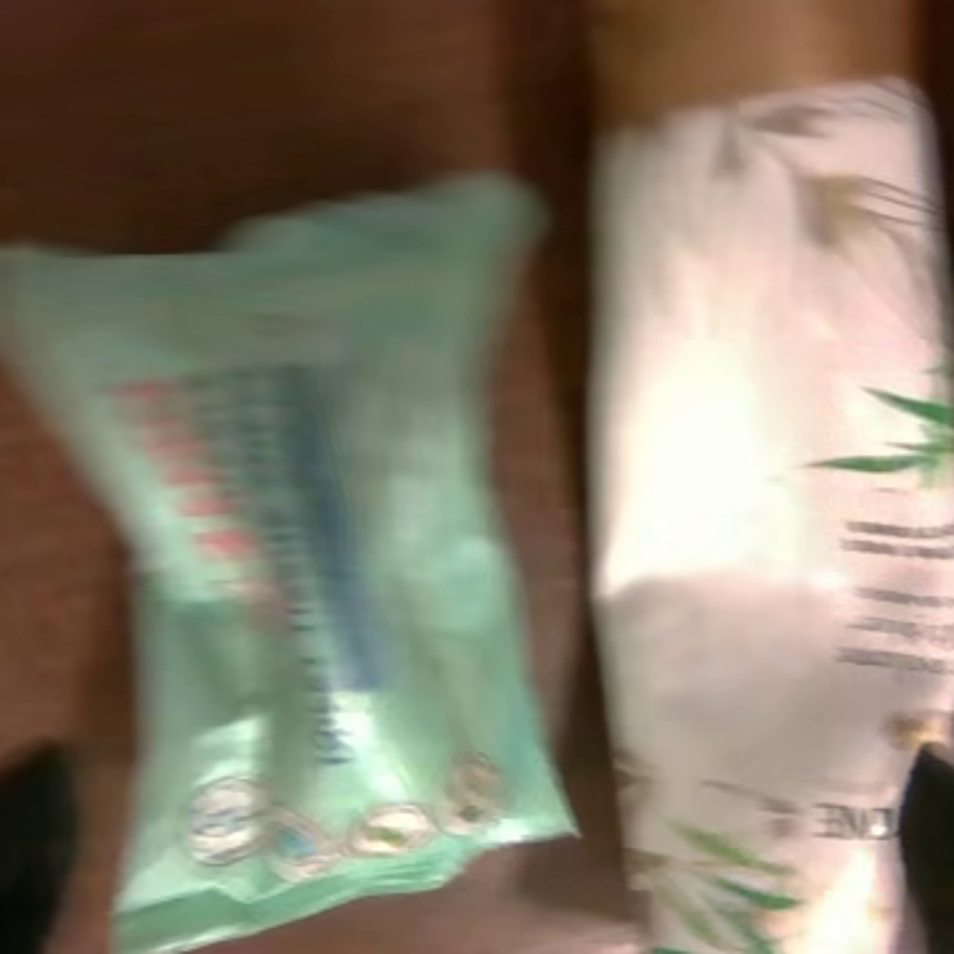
planar TCP move to the teal pack near (253, 374) (centimeters):
4 left and 3 up
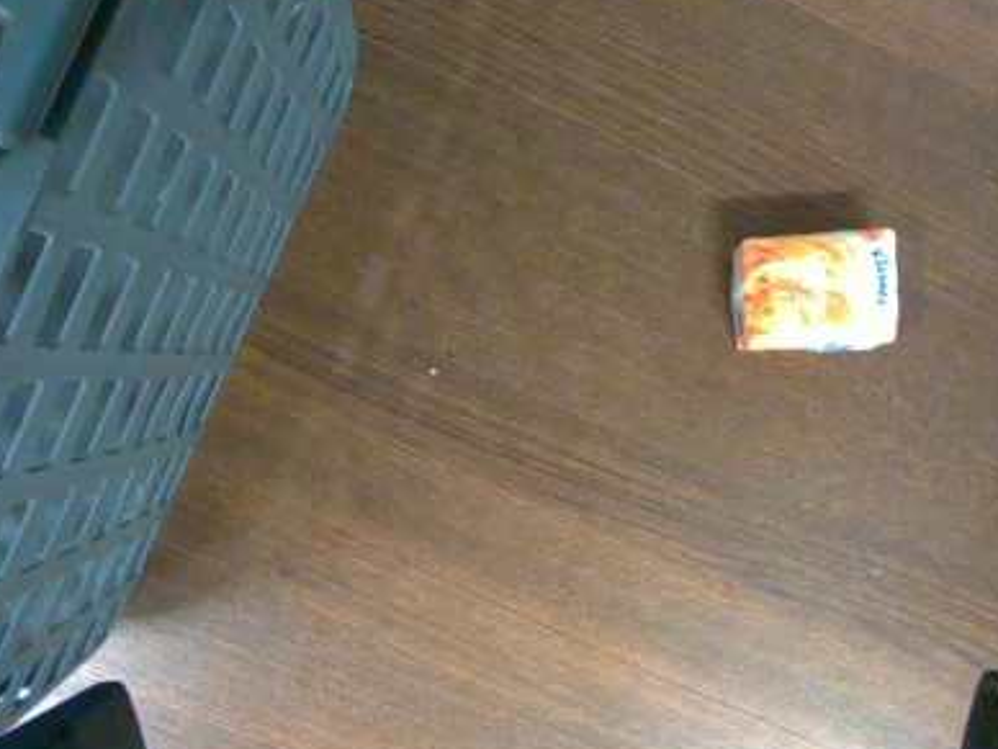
planar TCP move to the grey basket near (70, 310) (centimeters):
13 left and 1 up
